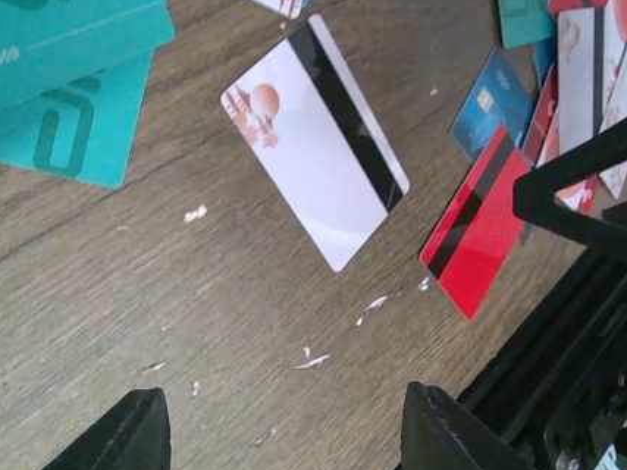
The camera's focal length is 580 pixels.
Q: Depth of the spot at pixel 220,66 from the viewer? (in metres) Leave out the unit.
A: 0.189
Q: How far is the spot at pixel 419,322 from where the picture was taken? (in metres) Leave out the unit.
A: 0.269
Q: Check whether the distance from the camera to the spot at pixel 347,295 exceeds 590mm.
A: no
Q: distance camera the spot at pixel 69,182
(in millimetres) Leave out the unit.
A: 163
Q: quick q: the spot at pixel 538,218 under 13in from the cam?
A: yes
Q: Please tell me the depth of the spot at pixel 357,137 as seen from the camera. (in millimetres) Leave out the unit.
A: 230
